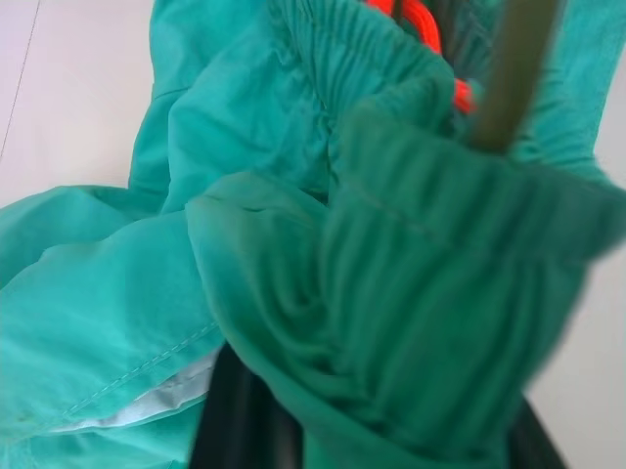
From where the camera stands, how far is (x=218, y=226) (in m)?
0.065

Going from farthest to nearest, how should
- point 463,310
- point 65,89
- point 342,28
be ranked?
point 65,89, point 342,28, point 463,310

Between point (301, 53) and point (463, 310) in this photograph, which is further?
point (301, 53)

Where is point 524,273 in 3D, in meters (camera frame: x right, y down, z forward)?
(0.035, 0.006, 0.063)

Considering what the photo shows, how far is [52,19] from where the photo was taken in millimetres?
251

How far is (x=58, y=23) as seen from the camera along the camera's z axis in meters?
0.248

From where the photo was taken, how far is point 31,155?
22.2cm

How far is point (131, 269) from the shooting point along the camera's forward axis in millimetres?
91

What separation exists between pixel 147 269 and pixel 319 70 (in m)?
0.062

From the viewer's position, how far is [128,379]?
0.092m

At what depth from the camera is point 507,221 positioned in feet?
0.211

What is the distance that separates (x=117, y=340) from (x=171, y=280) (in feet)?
0.063

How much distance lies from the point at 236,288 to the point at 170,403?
0.183 feet

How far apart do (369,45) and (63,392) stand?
0.110 m

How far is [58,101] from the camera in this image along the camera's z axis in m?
0.228

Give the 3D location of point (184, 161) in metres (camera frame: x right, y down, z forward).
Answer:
(-0.035, -0.020, 0.105)

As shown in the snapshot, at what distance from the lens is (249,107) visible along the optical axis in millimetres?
105

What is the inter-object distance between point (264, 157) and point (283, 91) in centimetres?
1.8

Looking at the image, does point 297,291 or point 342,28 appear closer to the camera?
point 297,291

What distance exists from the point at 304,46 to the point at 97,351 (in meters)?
0.089

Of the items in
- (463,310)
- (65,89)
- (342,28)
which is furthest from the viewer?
(65,89)

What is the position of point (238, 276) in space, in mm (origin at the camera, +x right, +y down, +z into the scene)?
(-12, 6, 61)

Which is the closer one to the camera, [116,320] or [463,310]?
[463,310]
